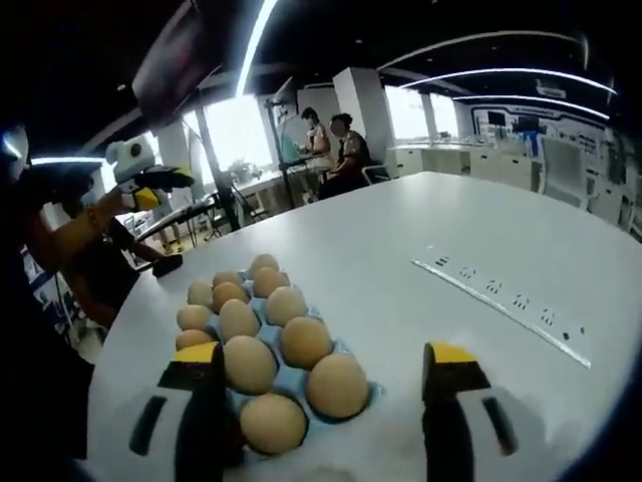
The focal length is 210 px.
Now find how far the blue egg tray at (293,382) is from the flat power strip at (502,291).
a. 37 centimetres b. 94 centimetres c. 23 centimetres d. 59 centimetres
c. 23 centimetres
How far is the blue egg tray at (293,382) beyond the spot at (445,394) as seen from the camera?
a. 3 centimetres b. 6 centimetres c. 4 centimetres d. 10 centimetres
b. 6 centimetres
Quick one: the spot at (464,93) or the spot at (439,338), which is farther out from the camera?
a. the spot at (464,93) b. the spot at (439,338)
a. the spot at (464,93)
